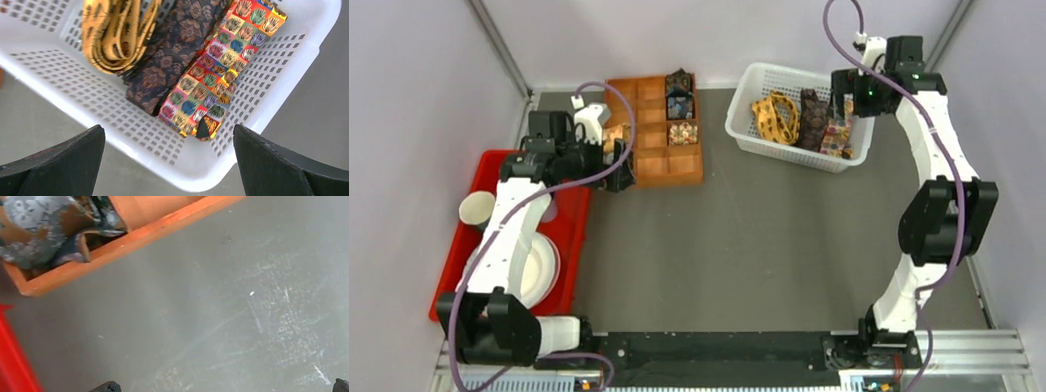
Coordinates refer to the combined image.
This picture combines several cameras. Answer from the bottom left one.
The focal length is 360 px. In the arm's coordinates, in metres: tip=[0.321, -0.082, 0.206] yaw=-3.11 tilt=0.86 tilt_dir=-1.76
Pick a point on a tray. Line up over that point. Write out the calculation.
Tray: at (182, 197)
Spot straight below the gripper: (178, 356)
Offset right in the image ≈ 0.004 m
Offset up in the image ≈ 0.142 m
Image right, in the arm's axes = (cos(yaw), sin(yaw)) = (cos(-3.11), sin(-3.11)) = (-1.000, -0.032)
Image up, in the arm's axes = (-sin(yaw), cos(yaw)) = (0.032, -1.000)
Move = offset right · image right + offset up · image up = 0.004 · (-1.000, -0.032) + 0.142 · (0.032, -1.000) = (0.001, -0.142) m
Target = tip + move = (0.321, -0.082) + (0.001, -0.142) = (0.322, -0.224) m
Distance to move = √(0.001² + (-0.142)²) = 0.142 m
Lined up before the move (within 0.02 m)? 0.142 ≥ 0.02, so no
